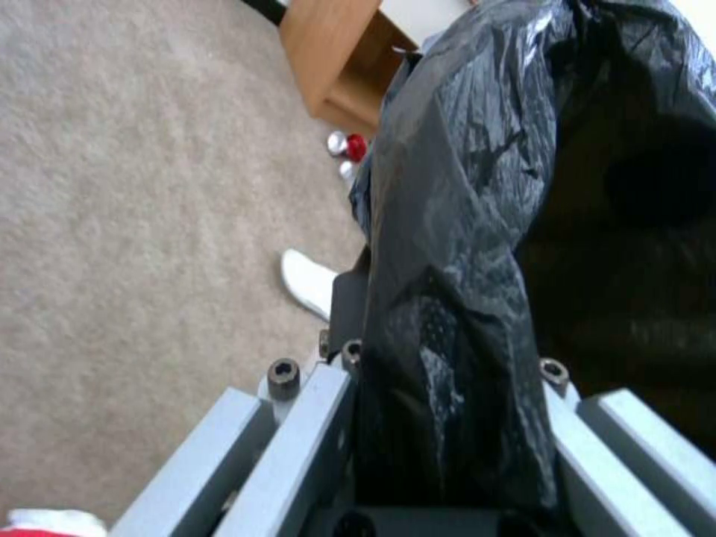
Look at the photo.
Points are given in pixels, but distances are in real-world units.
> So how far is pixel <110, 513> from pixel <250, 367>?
210 millimeters
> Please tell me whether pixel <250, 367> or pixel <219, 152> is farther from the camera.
pixel <219, 152>
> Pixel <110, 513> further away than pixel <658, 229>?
yes
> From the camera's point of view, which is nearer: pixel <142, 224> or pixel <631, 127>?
pixel <631, 127>
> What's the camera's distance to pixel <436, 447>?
87 millimeters
